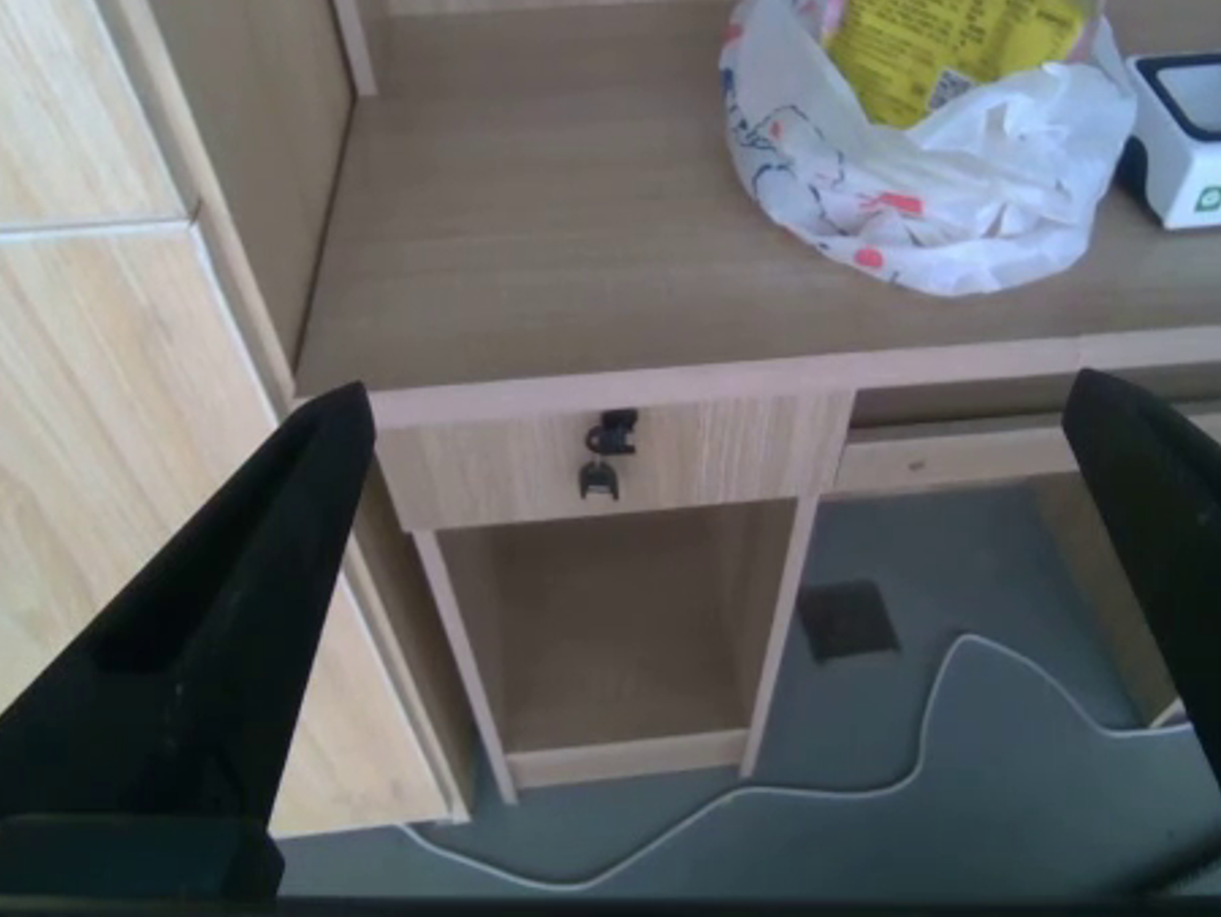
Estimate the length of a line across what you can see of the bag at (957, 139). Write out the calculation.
Physical size ≈ 25.0 cm
Edges: (719, 63), (1104, 186)
Apparent size = √((1104 - 719)² + (186 - 63)²) = 404 px
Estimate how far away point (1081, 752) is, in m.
1.07
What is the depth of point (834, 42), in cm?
54.3
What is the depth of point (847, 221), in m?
0.52
